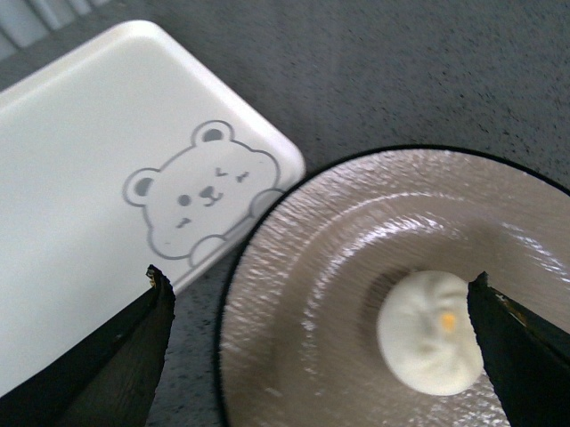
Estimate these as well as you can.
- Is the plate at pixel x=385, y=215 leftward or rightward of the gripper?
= right
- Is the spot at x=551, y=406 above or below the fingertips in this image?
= below
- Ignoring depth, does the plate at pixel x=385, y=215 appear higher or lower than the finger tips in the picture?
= higher
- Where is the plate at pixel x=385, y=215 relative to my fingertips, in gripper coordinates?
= right: 2.0 inches, then down: 1.3 inches, then forward: 4.1 inches
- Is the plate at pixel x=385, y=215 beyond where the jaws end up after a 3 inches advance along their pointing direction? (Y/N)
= Y
